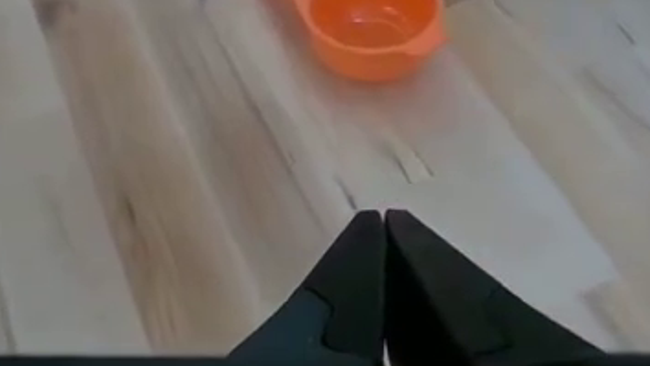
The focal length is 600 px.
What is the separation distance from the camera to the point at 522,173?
25.7 cm

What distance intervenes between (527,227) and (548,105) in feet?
0.208

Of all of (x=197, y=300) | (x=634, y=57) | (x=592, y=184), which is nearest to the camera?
(x=197, y=300)

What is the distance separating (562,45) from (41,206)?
250 mm

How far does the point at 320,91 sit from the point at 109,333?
13.4 centimetres

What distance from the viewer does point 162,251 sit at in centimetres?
23.7

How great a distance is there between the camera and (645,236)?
24.5cm

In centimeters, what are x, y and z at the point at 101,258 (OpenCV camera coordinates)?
(-8.6, 2.9, 23.4)

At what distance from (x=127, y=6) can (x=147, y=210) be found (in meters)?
0.115

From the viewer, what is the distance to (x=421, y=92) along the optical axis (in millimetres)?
275

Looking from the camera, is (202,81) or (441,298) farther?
(202,81)

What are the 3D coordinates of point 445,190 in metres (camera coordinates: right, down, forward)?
(0.051, 0.003, 0.252)

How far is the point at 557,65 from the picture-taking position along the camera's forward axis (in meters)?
0.284

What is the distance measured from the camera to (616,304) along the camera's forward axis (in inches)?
9.14

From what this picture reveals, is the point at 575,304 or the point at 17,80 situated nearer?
the point at 575,304

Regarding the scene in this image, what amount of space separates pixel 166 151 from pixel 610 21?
0.229m

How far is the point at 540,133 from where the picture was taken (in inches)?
10.48

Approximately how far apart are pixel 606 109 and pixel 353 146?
120mm

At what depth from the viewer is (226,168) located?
0.254 meters

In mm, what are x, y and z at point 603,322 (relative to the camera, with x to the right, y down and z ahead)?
(105, 52, 229)

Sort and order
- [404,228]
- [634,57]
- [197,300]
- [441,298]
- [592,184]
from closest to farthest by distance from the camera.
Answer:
[441,298] < [404,228] < [197,300] < [592,184] < [634,57]

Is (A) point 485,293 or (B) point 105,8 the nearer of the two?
(A) point 485,293

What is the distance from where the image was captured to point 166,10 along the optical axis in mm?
294
